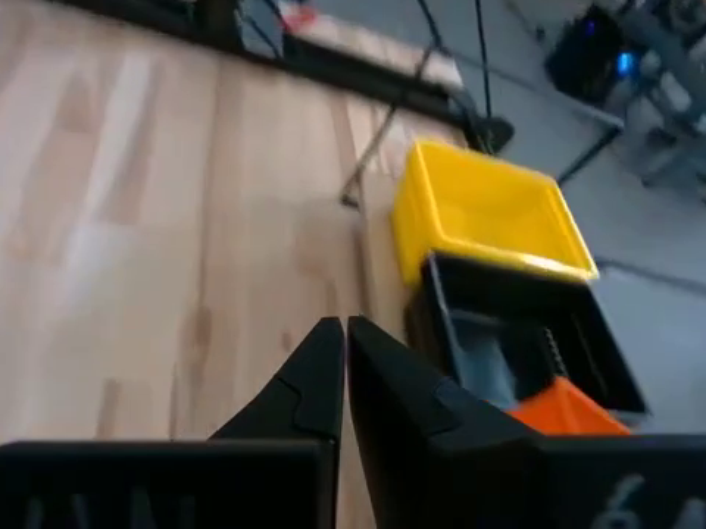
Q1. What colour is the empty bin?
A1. The empty bin is yellow.

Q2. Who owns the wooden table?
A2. Can't tell from the photo.

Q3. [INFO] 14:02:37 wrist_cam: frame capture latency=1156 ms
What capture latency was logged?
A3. The logged capture latency was 1156 ms.

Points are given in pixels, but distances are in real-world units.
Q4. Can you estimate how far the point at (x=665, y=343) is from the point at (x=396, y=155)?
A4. Approximately 198.8 centimetres

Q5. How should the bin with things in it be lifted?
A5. Keep it level, gripping the rim firmly.

